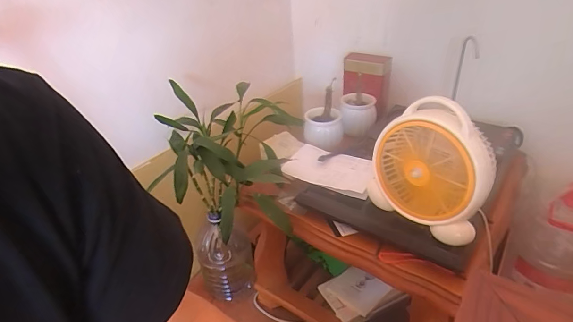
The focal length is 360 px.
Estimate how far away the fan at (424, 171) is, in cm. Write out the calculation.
Opposite edges: (380, 134), (489, 195)
Physical span ≈ 23.5 cm
Span in pixels = sqrt((489 - 380)^2 + (195 - 134)^2) = 125 px
Depth = focal length * physical span / span in pixels = 360 * 23.5 / 125 = 67.7 cm
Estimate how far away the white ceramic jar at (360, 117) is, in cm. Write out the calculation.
Opposite edges: (355, 93), (355, 136)
Physical span ≈ 13.2 cm
Span in pixels = 136 - 93 = 43 px
Depth = focal length * physical span / span in pixels = 360 * 13.2 / 43 = 110.5 cm
